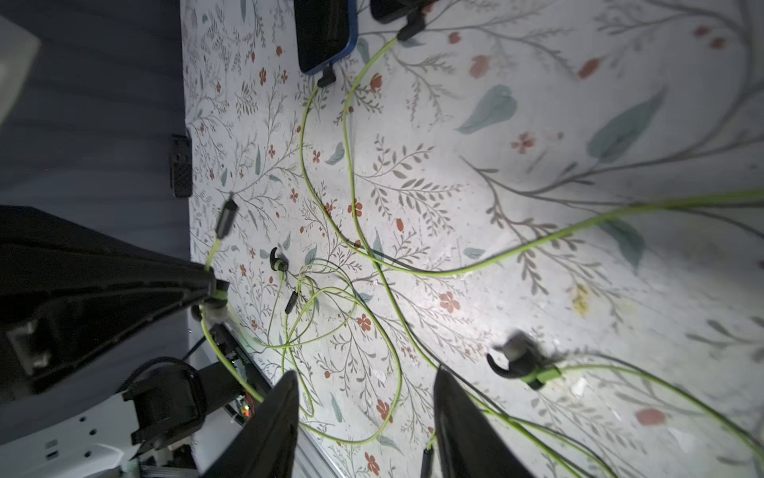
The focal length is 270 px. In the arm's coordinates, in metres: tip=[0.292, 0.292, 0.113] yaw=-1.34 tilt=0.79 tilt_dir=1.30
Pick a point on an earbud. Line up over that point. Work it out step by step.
Earbud: pixel (517, 360)
Spot straight below the gripper: (477, 307)
Error right in the image ≈ 0.026 m
Error up in the image ≈ -0.019 m
Image right, in the arm's axes = (cos(yaw), sin(yaw)) = (cos(-1.34), sin(-1.34)) = (0.229, -0.973)
Image up, in the arm's axes = (-sin(yaw), cos(yaw)) = (0.973, 0.229)
Move = error right × image right + error up × image up = 0.026 × (0.229, -0.973) + (-0.019) × (0.973, 0.229) = (-0.013, -0.030) m
New position = tip + move = (0.292, 0.292) + (-0.013, -0.030) = (0.279, 0.262) m
Length of the move = √((-0.013)² + (-0.030)²) = 0.033 m
Lined up before moving (within 0.02 m)? 0.033 ≥ 0.02, so no
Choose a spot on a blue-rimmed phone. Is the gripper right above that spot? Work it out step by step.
Blue-rimmed phone: pixel (324, 33)
Spot straight below the gripper: (477, 307)
Error right in the image ≈ -0.128 m
Error up in the image ≈ 0.190 m
Image right, in the arm's axes = (cos(yaw), sin(yaw)) = (cos(-1.34), sin(-1.34)) = (0.229, -0.973)
Image up, in the arm's axes = (-sin(yaw), cos(yaw)) = (0.973, 0.229)
Move = error right × image right + error up × image up = -0.128 × (0.229, -0.973) + 0.190 × (0.973, 0.229) = (0.156, 0.168) m
New position = tip + move = (0.292, 0.292) + (0.156, 0.168) = (0.448, 0.460) m
Length of the move = √(0.156² + 0.168²) = 0.229 m
Lined up (within 0.02 m)? 0.229 ≥ 0.02, so no
